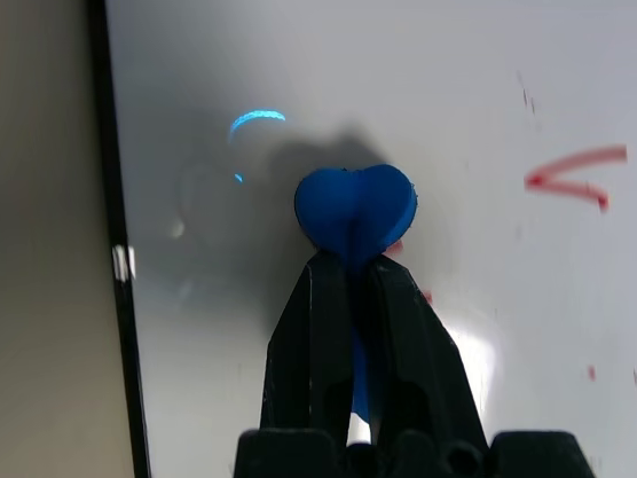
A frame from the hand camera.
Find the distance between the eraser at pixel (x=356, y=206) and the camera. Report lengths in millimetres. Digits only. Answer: 118
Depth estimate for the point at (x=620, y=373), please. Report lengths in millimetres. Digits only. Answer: 152
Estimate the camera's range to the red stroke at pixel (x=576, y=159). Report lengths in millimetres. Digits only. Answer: 140
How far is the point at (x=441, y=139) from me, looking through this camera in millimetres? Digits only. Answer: 135
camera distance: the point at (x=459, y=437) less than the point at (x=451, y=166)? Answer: yes
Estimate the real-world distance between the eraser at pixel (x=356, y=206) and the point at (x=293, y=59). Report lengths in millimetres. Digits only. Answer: 47
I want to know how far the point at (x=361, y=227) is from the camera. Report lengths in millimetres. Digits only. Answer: 117
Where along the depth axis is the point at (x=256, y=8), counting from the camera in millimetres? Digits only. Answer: 124
